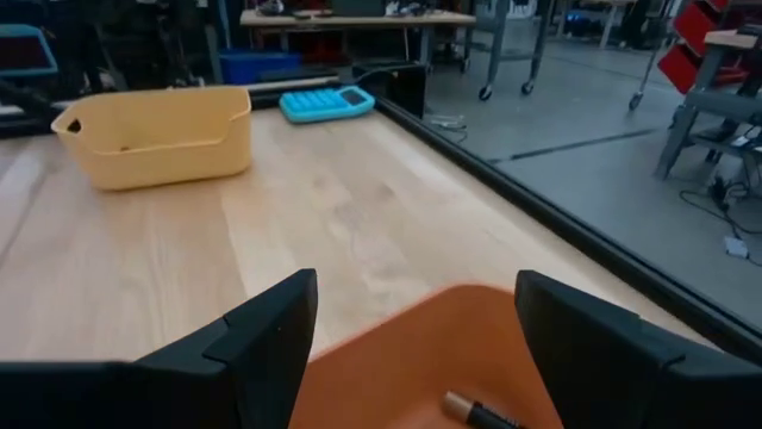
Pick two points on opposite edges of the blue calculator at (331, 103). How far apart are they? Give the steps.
Physical size ≈ 16.5 cm
Edge pixels: (281, 109), (374, 99)
Size in pixels = √((374 - 281)² + (109 - 99)²) = 94 px
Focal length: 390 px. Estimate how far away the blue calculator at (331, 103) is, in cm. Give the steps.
Distance from the camera = focal length × physical size / size in pixels = 390 × 16.5 / 94 = 68.5 cm
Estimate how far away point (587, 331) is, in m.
0.074
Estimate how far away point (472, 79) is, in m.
4.562
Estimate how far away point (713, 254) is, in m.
1.799
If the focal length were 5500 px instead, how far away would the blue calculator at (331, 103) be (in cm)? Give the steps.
Distance from the camera = focal length × physical size / size in pixels = 5500 × 16.5 / 94 = 965.4 cm
